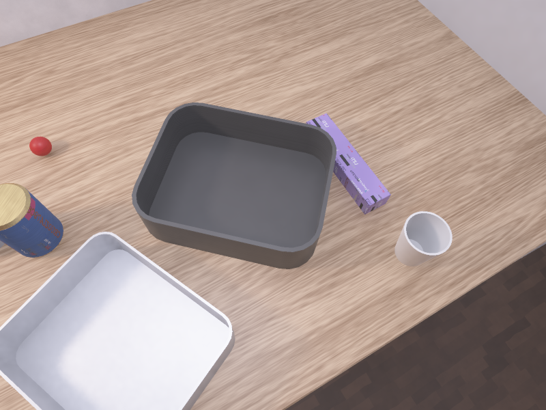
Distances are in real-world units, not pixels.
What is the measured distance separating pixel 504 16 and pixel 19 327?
38.92 inches

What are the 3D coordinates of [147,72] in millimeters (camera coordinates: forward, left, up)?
(799, 258, 271)

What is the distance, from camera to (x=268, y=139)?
0.703 meters

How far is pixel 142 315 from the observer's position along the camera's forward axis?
0.571m

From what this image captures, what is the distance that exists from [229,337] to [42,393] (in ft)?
0.838

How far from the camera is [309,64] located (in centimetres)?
82.3

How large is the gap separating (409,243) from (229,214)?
28.6cm

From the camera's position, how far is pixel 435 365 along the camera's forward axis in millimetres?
1251

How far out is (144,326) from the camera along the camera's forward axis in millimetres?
563

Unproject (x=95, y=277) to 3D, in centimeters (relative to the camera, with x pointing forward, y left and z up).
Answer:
(59.4, 27.0, -11.1)

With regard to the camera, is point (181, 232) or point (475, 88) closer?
point (181, 232)

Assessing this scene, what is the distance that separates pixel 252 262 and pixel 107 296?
0.728 feet

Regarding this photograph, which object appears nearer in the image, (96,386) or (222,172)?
(96,386)

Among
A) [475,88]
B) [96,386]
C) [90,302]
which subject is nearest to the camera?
[96,386]

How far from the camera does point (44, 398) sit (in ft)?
1.625

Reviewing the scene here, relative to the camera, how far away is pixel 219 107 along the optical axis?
2.177ft

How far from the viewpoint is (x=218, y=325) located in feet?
1.860
